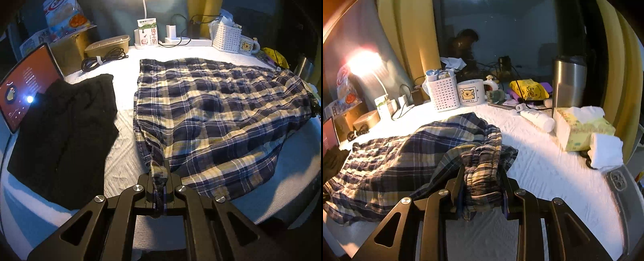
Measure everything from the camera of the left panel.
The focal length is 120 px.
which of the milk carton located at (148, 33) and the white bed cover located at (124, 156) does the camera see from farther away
The milk carton lies farther out.
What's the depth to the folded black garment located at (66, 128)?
16.5 centimetres or so.
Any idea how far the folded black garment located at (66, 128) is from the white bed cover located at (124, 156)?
Somewhere around 12.2 centimetres.
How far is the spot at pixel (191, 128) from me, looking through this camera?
About 14.4 centimetres from the camera.
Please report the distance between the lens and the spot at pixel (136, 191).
It's roughly 7.5 centimetres from the lens.
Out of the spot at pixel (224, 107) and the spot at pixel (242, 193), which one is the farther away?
It would be the spot at pixel (224, 107).
